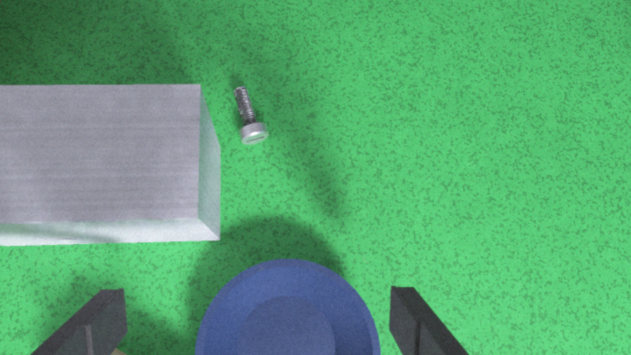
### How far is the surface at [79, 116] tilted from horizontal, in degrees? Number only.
0

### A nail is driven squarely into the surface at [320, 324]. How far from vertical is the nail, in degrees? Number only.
0

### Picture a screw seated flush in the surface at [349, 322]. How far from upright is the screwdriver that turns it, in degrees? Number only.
49

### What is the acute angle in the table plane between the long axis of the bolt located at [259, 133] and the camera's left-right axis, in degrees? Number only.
71

